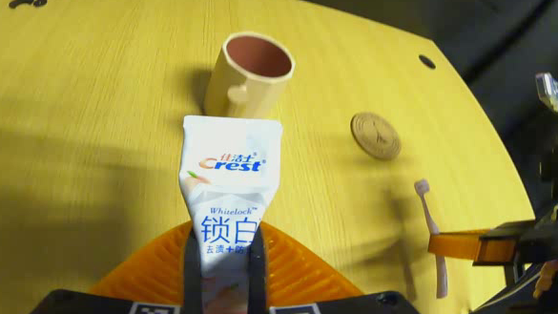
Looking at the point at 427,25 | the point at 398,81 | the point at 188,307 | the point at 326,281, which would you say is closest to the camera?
the point at 188,307

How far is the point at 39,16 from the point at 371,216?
1.837 ft

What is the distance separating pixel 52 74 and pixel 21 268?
0.830ft

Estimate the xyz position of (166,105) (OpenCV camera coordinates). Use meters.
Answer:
(-0.129, -0.065, 0.328)

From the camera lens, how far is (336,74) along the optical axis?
1.599 feet

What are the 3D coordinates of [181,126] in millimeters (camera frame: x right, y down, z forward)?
(-107, -36, 323)

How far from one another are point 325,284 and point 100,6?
1.635ft

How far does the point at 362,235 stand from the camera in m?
0.35

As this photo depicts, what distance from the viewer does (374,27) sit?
25.78 inches

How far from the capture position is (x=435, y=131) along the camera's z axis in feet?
1.71

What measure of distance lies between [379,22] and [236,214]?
72.4 cm

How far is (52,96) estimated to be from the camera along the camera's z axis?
0.27 m

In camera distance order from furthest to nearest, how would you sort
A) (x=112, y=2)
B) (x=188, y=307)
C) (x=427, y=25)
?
(x=427, y=25) → (x=112, y=2) → (x=188, y=307)

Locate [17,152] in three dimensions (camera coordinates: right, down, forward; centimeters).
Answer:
(-25.3, 1.1, 22.2)

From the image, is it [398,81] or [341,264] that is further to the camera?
[398,81]

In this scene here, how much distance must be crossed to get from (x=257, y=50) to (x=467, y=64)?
88.5cm

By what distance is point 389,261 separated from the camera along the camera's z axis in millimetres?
343

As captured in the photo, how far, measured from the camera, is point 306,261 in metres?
0.12

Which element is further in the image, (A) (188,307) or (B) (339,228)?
(B) (339,228)

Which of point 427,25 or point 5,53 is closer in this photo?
point 5,53

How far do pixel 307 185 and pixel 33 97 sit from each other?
333 mm

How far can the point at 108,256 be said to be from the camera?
225 millimetres

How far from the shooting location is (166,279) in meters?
0.10
